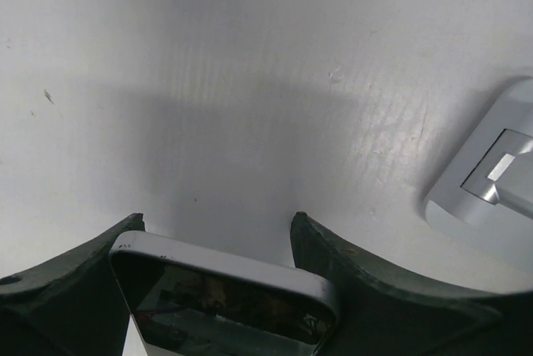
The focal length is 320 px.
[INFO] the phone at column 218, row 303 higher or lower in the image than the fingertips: lower
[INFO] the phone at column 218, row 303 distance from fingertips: 6.1 cm
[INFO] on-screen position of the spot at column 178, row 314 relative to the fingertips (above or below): below
